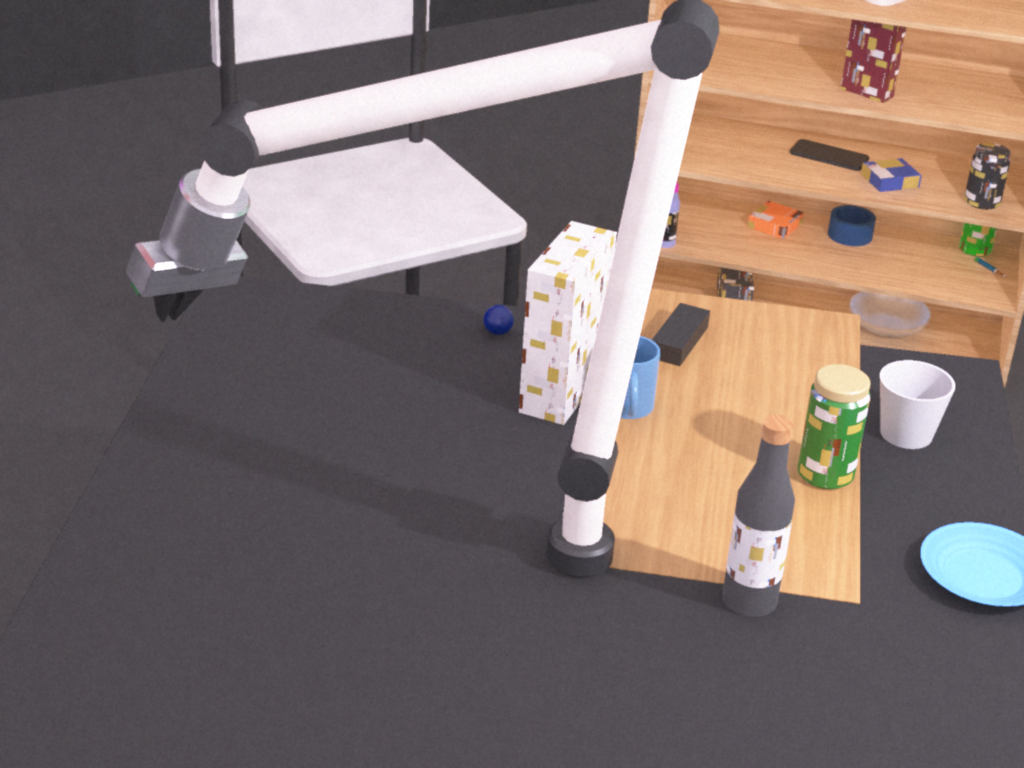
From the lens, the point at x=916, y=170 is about 3.61 m away.
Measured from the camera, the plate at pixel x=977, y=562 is 2.01 m away.
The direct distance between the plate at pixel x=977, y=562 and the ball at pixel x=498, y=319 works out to 0.70 m.
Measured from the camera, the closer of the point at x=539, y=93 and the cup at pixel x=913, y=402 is the point at x=539, y=93.
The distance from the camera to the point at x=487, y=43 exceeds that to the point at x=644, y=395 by 2.85 m.
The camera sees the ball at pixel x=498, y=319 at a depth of 2.34 m.
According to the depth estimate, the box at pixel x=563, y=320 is 2.12 m from the camera.
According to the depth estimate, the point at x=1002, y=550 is 2.02 m from the camera.
